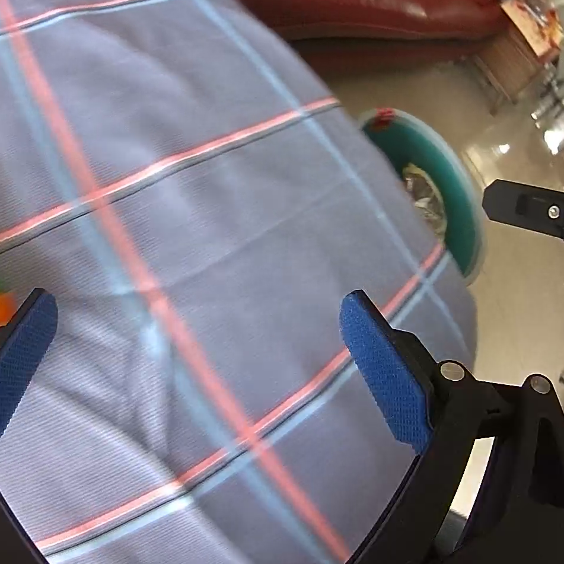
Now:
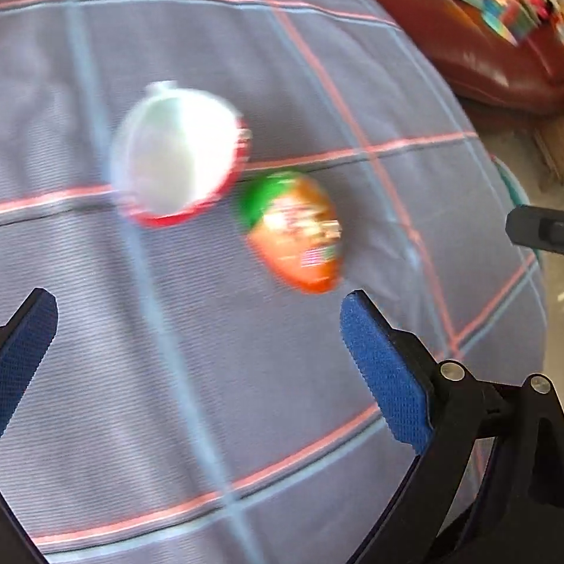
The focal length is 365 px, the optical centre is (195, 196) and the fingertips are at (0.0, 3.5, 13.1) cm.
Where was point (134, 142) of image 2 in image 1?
out of view
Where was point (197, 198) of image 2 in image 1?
out of view
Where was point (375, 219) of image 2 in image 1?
[87, 297]
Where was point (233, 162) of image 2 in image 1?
out of view
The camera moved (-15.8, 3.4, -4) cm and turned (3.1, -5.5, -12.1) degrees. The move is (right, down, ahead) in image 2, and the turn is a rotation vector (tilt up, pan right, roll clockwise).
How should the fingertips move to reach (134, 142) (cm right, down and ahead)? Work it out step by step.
Same point in image 1: out of view, so can't triangulate
Estimated depth ≈ 16.4 cm
Right of the camera = (x - centre x) × depth / focal length = (134 - 195) × 16.4 / 365 = -2.7 cm
Down from the camera = (y - centre y) × depth / focal length = (142 - 196) × 16.4 / 365 = -2.4 cm
Offset = (right, down, depth) - fingertips = (-2.7, -2.4, 16.4) - (0.0, 3.5, 13.1) = (-2.7, -5.9, 3.3) cm
Between the fingers? no
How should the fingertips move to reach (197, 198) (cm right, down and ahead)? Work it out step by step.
Same point in image 1: out of view, so can't triangulate
Estimated depth ≈ 15.7 cm
Right of the camera = (x - centre x) × depth / focal length = (197 - 195) × 15.7 / 365 = 0.1 cm
Down from the camera = (y - centre y) × depth / focal length = (198 - 196) × 15.7 / 365 = 0.1 cm
Offset = (right, down, depth) - fingertips = (0.1, 0.1, 15.7) - (0.0, 3.5, 13.1) = (0.1, -3.4, 2.6) cm
Between the fingers? no
